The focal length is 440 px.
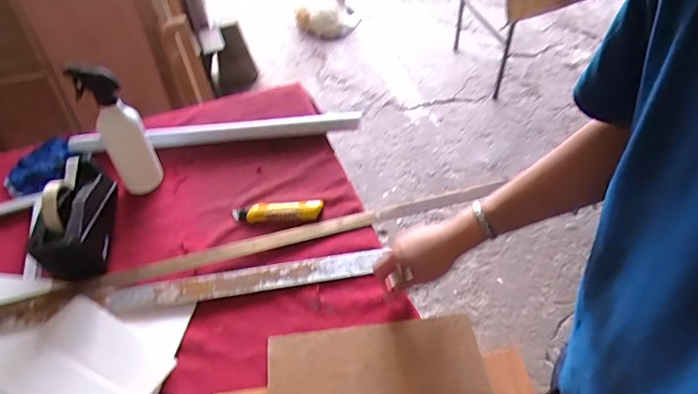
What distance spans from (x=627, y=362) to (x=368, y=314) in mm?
325

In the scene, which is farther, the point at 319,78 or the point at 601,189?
the point at 319,78

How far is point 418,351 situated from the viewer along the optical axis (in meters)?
0.583

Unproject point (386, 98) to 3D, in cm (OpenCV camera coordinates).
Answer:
(19.8, -51.6, 232.1)

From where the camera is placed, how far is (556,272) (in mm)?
1539

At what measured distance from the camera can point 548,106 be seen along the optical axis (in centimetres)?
222.3

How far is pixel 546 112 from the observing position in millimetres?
2185

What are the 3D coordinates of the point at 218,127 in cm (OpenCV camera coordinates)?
(-26.6, -14.2, 90.4)

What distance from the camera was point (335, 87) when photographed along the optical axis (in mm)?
2397

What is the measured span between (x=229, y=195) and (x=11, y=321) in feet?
1.204

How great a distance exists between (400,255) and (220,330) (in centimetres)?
27.5

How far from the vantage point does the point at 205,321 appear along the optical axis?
24.79 inches

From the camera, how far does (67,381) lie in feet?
1.875

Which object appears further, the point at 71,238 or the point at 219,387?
the point at 71,238

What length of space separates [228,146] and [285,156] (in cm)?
12.2

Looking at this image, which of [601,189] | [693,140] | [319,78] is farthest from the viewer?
[319,78]

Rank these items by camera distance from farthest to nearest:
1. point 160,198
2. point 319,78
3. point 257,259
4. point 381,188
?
1. point 319,78
2. point 381,188
3. point 160,198
4. point 257,259

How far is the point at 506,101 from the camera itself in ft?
7.381

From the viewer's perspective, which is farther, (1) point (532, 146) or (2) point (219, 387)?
(1) point (532, 146)

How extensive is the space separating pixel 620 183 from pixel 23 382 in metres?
0.732

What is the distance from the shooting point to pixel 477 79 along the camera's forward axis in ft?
7.835

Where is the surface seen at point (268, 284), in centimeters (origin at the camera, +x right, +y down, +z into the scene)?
(-12.1, 13.1, 66.3)

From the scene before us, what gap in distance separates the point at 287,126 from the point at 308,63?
1.855 metres
